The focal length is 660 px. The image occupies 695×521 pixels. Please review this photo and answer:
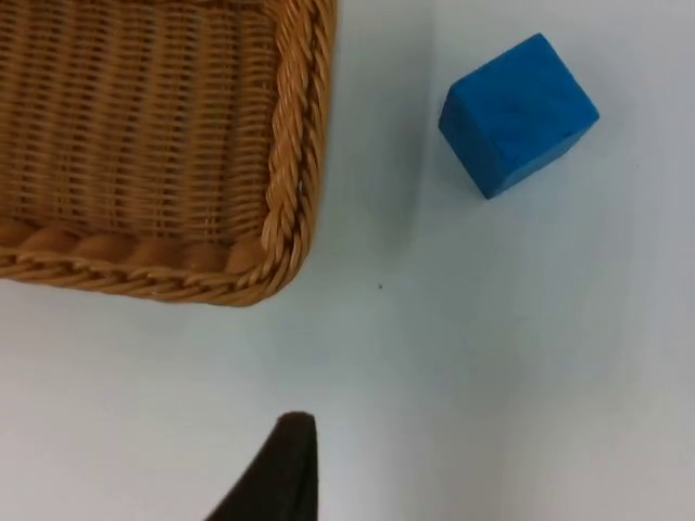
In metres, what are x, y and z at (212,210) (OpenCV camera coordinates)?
(-0.068, -0.035, 0.335)

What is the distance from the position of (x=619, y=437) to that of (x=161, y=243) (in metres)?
0.246

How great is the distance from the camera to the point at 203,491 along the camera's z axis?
12.93 inches

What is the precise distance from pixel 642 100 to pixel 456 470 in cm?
21.7

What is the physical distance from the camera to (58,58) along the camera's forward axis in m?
0.353

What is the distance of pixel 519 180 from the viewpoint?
34.3cm

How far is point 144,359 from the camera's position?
0.337 metres

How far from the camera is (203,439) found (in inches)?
13.06

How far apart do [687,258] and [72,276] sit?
297mm

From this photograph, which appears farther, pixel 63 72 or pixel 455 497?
pixel 63 72

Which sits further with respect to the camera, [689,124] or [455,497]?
[689,124]

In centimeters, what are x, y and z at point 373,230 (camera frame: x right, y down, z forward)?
(1.4, -2.6, 34.6)

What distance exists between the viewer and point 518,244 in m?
0.344

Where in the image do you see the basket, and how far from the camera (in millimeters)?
[292,195], 283 millimeters

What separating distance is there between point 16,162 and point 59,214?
0.036 m

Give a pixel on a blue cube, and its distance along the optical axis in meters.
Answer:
(518,114), 0.303 meters

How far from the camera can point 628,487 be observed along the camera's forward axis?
327 millimetres

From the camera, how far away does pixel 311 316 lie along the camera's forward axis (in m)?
0.340
